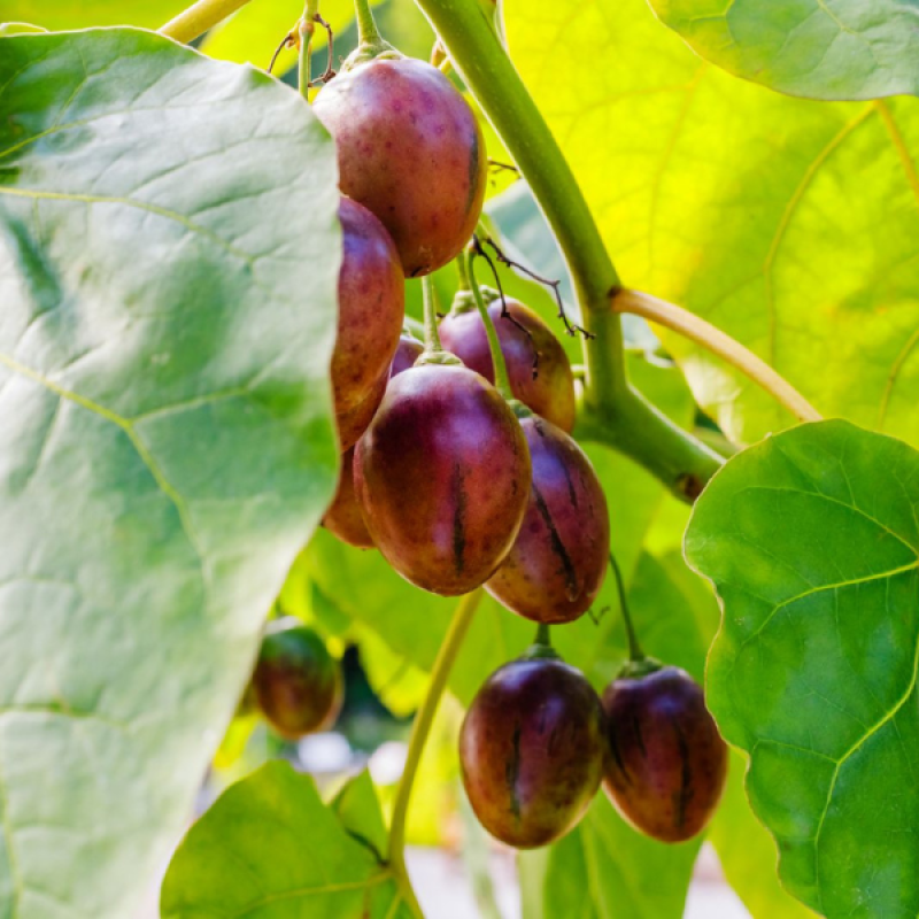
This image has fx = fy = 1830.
Query: Looking at the picture, what's the actual width of the plant stem @ (425, 728)? Report lengths in mm. Tell me briefly.
Result: roughly 5 millimeters
